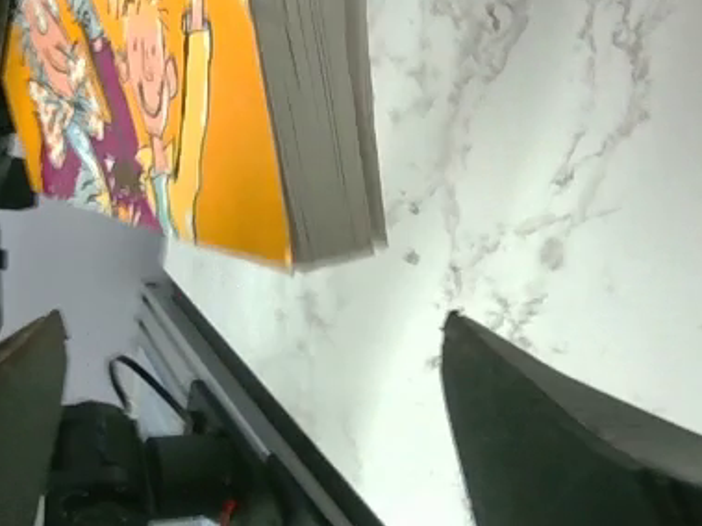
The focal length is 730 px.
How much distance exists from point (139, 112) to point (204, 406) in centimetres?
48.1

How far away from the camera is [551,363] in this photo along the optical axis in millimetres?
299

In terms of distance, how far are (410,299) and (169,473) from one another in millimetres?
244

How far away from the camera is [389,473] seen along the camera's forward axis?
1.273 feet

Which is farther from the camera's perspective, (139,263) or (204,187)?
(139,263)

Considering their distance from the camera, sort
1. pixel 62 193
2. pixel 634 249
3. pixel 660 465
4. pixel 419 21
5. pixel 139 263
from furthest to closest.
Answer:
pixel 139 263, pixel 419 21, pixel 634 249, pixel 62 193, pixel 660 465

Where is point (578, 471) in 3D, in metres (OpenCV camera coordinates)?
(0.027, 0.025, 0.092)

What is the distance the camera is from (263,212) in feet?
0.414

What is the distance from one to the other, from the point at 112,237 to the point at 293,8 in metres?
0.709

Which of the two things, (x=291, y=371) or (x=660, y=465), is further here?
(x=291, y=371)

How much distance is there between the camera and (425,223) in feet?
1.215

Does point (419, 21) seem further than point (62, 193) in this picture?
Yes

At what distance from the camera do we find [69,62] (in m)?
0.160

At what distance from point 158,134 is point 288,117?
38 millimetres

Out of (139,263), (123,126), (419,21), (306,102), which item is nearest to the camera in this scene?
(306,102)

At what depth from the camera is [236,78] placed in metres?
0.118

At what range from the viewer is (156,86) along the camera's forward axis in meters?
0.136

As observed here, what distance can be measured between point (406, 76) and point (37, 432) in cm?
30.6

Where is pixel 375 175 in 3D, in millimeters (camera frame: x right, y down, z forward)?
(4, -16, 130)

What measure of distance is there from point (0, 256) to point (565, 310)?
264mm

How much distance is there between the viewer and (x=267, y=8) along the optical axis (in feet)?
0.360

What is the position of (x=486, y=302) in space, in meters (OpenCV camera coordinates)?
(0.059, 0.017, 0.332)

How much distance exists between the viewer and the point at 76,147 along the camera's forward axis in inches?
6.78
